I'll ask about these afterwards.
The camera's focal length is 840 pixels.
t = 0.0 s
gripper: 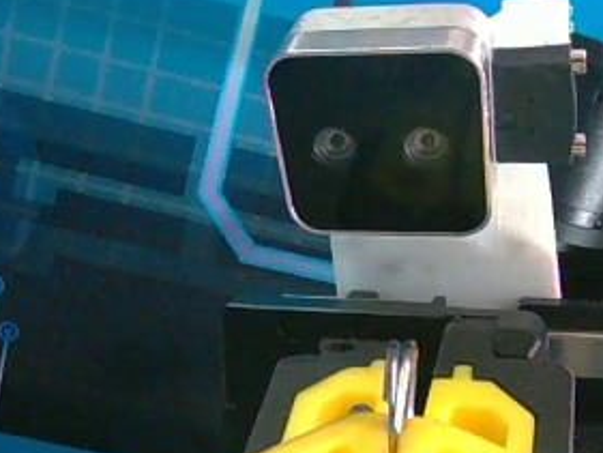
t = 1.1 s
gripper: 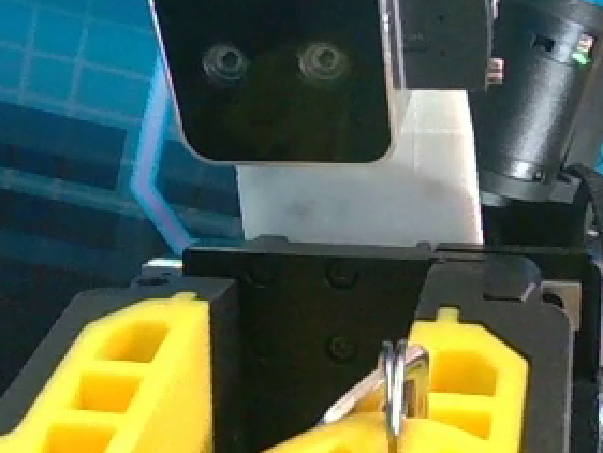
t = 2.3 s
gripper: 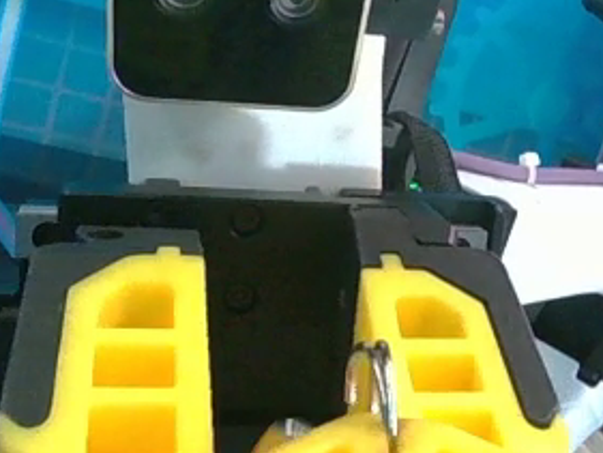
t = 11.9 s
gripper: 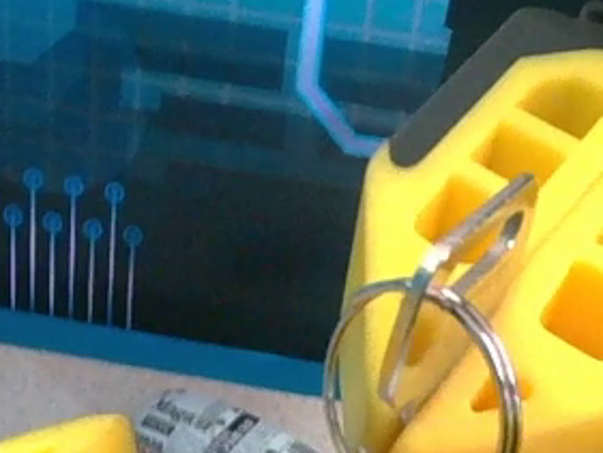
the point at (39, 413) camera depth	68 cm.
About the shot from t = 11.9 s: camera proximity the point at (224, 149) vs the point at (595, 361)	The point at (595, 361).
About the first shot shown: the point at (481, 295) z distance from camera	20 cm.
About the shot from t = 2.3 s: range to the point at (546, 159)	75 cm.
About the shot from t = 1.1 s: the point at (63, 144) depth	67 cm.
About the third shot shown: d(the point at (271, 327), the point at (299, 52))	5 cm.
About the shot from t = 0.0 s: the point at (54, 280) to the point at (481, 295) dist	58 cm.
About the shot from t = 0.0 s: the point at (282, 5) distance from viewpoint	64 cm.
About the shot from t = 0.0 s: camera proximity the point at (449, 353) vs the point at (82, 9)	The point at (449, 353).
